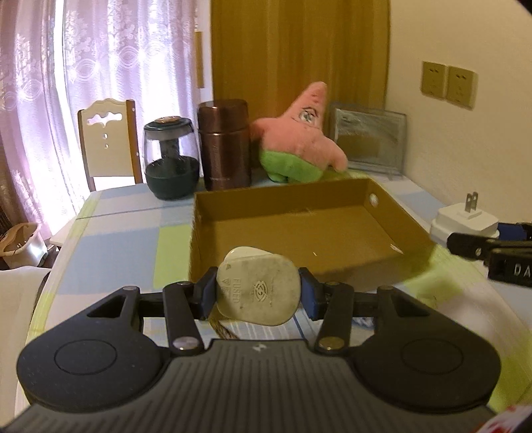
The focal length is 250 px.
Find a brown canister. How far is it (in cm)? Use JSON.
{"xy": [222, 119], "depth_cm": 46.6}
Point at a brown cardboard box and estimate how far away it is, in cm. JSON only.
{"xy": [328, 227], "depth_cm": 43.4}
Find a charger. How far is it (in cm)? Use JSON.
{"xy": [461, 217], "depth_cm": 16.6}
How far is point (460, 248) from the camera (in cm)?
14.8
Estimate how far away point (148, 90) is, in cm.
116.1
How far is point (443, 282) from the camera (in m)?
0.31
